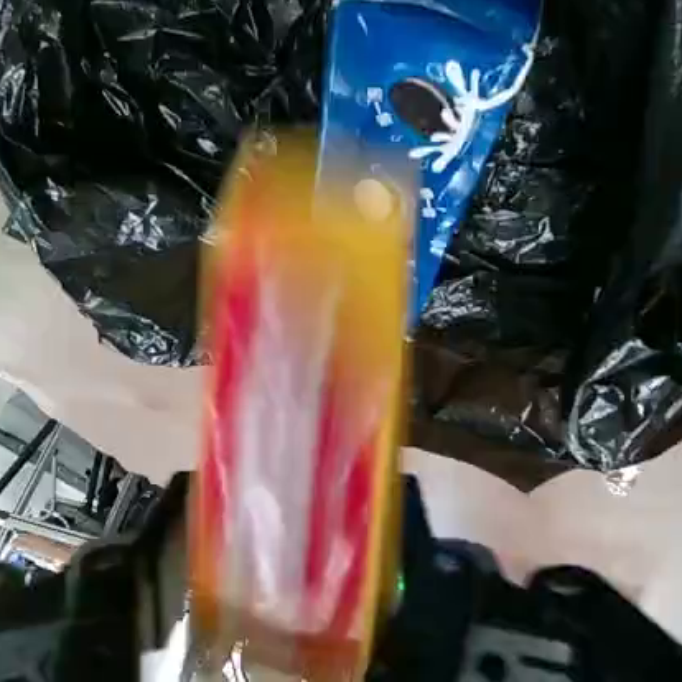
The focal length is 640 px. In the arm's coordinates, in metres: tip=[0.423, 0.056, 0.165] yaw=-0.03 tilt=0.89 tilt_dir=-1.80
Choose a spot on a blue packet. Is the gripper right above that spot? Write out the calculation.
Blue packet: pixel (435, 18)
Going straight down, the gripper lands at: (386, 188)
Error right in the image ≈ 0.007 m
Error up in the image ≈ 0.059 m
Image right, in the arm's axes = (cos(yaw), sin(yaw)) = (cos(-0.03), sin(-0.03)) = (1.000, -0.030)
Image up, in the arm's axes = (-sin(yaw), cos(yaw)) = (0.030, 1.000)
Move = error right × image right + error up × image up = 0.007 × (1.000, -0.030) + 0.059 × (0.030, 1.000) = (0.009, 0.059) m
New position = tip + move = (0.423, 0.056) + (0.009, 0.059) = (0.432, 0.115) m
Length of the move = √(0.009² + 0.059²) = 0.060 m
Lined up (within 0.02 m)? 0.060 ≥ 0.02, so no
